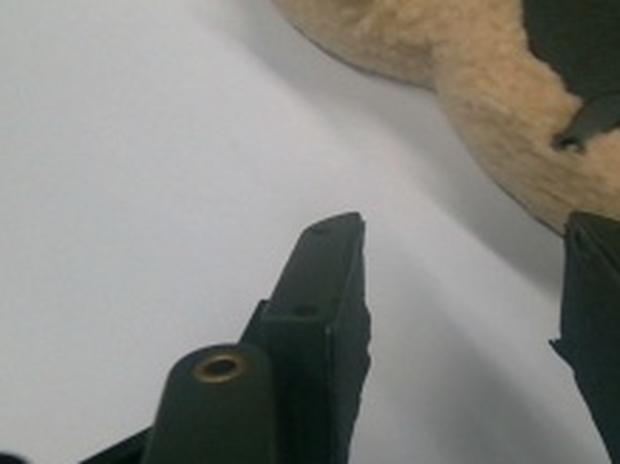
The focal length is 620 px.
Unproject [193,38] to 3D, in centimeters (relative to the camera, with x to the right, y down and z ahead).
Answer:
(-3.5, -6.0, 19.6)

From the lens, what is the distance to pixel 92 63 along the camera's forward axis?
19.8cm

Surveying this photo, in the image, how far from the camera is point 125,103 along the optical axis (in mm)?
187

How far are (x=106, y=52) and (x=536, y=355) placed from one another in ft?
0.51

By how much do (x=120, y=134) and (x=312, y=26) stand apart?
0.202 feet

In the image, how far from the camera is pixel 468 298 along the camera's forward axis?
0.14 m

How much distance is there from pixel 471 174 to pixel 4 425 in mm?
120

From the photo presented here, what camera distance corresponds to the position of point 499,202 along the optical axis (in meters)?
0.15

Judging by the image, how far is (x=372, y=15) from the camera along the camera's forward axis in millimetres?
153

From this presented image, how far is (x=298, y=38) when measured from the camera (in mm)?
187

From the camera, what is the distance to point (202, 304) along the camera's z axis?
150 mm

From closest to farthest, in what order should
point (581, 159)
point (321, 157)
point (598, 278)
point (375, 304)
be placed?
point (598, 278) → point (581, 159) → point (375, 304) → point (321, 157)

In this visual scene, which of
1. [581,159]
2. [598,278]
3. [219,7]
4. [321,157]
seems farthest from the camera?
[219,7]

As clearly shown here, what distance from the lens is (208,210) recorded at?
163 millimetres

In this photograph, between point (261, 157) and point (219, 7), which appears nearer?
point (261, 157)

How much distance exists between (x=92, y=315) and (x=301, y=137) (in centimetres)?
6.8

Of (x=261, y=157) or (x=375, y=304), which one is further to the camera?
(x=261, y=157)

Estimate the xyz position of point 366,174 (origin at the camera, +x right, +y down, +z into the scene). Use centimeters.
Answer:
(1.5, -1.5, 15.8)

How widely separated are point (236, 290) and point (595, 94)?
94 millimetres

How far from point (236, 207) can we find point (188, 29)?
7.0cm

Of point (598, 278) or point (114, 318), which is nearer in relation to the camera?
point (598, 278)

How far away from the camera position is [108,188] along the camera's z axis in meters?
0.17

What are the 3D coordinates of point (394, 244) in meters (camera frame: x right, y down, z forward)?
(0.021, 0.003, 0.147)
